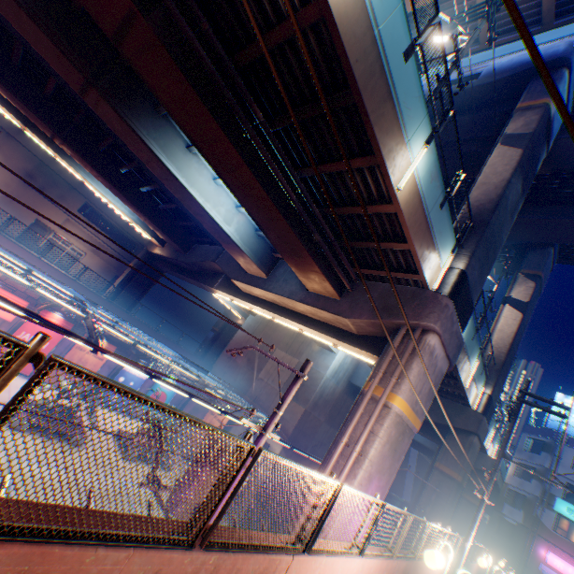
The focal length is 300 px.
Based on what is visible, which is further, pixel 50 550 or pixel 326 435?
pixel 326 435

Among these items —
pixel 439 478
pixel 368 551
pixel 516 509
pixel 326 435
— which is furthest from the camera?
pixel 516 509

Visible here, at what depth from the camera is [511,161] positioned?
14.2 m

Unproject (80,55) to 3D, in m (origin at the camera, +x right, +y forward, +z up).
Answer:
(-7.04, 10.25, 7.89)

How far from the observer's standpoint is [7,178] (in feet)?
107

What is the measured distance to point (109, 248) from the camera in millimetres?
40534

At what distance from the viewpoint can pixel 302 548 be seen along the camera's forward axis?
185 inches

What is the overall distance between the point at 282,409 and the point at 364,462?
4917mm

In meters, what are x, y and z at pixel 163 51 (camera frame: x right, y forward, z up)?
(-3.00, 7.29, 5.68)

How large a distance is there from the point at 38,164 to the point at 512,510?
207ft

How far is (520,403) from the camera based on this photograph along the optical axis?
46.2 ft

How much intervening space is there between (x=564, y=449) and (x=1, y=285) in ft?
165

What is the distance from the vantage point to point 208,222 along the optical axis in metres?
15.7

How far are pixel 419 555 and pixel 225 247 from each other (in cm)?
1580

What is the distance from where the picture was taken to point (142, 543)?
8.89 ft

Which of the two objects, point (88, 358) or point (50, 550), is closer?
point (50, 550)

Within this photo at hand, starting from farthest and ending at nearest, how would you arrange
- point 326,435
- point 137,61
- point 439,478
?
point 326,435
point 439,478
point 137,61

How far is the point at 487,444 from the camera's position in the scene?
2766 centimetres

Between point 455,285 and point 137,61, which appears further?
point 455,285

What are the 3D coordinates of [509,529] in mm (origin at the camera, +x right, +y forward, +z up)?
(22228, 29721, -24212)

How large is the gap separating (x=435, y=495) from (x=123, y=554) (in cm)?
2269

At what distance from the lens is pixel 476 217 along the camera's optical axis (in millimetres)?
13317

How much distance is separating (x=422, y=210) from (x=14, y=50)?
71.0ft
